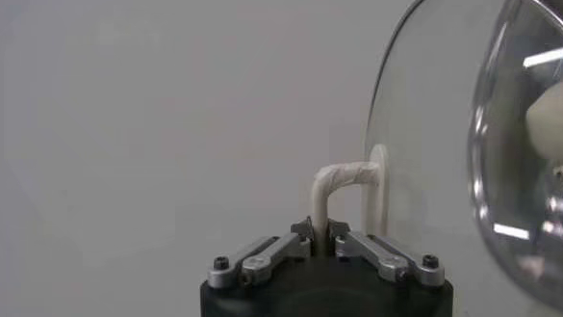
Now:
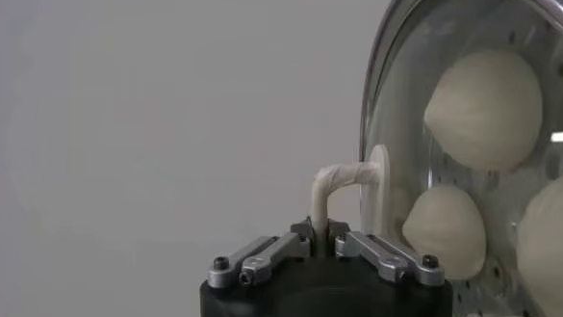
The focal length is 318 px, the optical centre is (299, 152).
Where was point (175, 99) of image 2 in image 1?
[291, 9]
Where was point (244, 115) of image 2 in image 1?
[352, 35]
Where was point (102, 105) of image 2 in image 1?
[225, 3]
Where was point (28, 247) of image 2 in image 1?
[139, 118]
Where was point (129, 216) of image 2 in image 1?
[228, 109]
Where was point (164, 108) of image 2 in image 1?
[279, 16]
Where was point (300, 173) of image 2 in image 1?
[392, 102]
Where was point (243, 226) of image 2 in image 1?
[328, 140]
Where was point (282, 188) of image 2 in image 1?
[372, 112]
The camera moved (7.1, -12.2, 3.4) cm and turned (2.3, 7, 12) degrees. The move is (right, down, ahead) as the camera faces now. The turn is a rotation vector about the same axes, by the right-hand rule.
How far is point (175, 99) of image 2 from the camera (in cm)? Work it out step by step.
In image 1: (291, 9)
Lens distortion: small
With the camera's turn undone = (291, 9) rotated by (-2.3, -7, -12) degrees = (224, 31)
Parallax in y = 31 − 99 = -68 px
Pixels from centre = 31 − 152 = -121 px
Depth = (focal length × move down − pixels from centre × move ahead) ÷ parallax = (318 × (-12.2) − (-121) × 3.4) ÷ (-68) = (-3879.6 − (-411.4)) ÷ (-68) = -3468.2 ÷ (-68) = 51.0 cm
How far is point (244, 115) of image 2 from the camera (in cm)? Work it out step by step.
In image 1: (352, 35)
Lens distortion: small
With the camera's turn undone = (352, 35) rotated by (-2.3, -7, -12) degrees = (289, 46)
Parallax in y = 46 − 115 = -69 px
Pixels from centre = 46 − 152 = -106 px
Depth = (focal length × move down − pixels from centre × move ahead) ÷ parallax = (318 × (-12.2) − (-106) × 3.4) ÷ (-69) = (-3879.6 − (-360.4)) ÷ (-69) = -3519.2 ÷ (-69) = 51.0 cm
